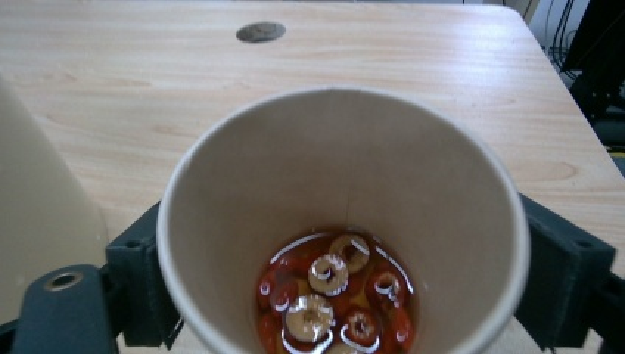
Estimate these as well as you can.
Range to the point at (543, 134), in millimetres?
195
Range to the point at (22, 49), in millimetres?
319
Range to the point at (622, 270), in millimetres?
136
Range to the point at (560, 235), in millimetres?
64
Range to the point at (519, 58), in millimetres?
259
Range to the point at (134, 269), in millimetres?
63
